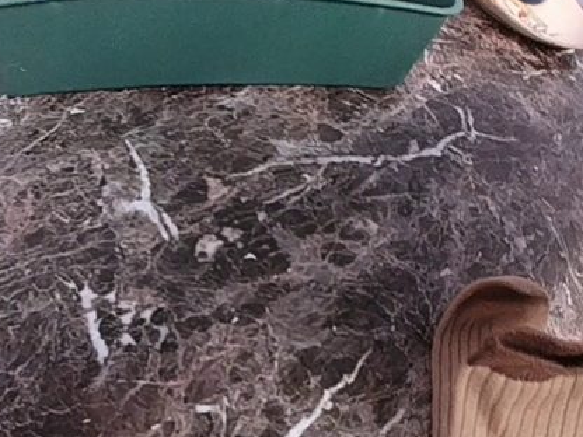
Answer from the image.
From the camera, how far is the spot at (356,426) in centimeters? No need to be exact. Don't use digits.
=> Twenty-two centimetres
What's the z-distance of the spot at (42,338) from the camera in centimeters? No need to be exact. Don't use digits.
=> Twenty centimetres
Estimate the distance between the camera and the spot at (27,16). (Unit: centimeters) No need to be exact. Don't use digits.
=> Twenty-one centimetres
Guess how far the spot at (306,265) is from the lens. (Unit: centimeters) No need to be exact. Don't use digits.
=> Twenty-five centimetres
Which object lies further away from the lens, the spot at (16,73) or the spot at (498,257)?
=> The spot at (498,257)
The spot at (58,156) is how far from the camera in centimeters? No need to be exact. Don't use digits.
=> Twenty-five centimetres
Please compute the straight-line distance between the spot at (16,73) and the spot at (356,426). (Unit: centimeters) No need to be exact. Don't use digits.
=> Twenty-seven centimetres
